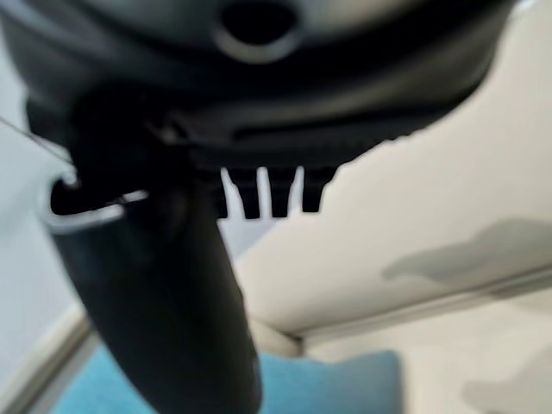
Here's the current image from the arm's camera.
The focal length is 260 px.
(1) Is it the case that pixel [158, 388] is closer to the camera than pixel [446, 172]? (Y/N)
Solution: Y
(2) Say which is more distant from the camera: pixel [427, 286] or pixel [435, 153].
Solution: pixel [427, 286]
(3) What's the z-distance of pixel [256, 134] from the camera (centimetres)? Just the number.
Solution: 6.1
(4) In this picture, how far from the camera is pixel [386, 105] (centimetres)? Just the number.
Solution: 6.1
(5) If I drew a straight line from pixel [256, 134] to pixel [435, 153], how long would it be (centimetres)? Just the number.
Solution: 27.5
(6) What's the camera's distance to pixel [461, 184] (centimetres)? Just the number.
Solution: 27.7
(7) Between pixel [446, 172] and pixel [386, 105], how far is it (centimetres)? Just the number.
Solution: 26.7
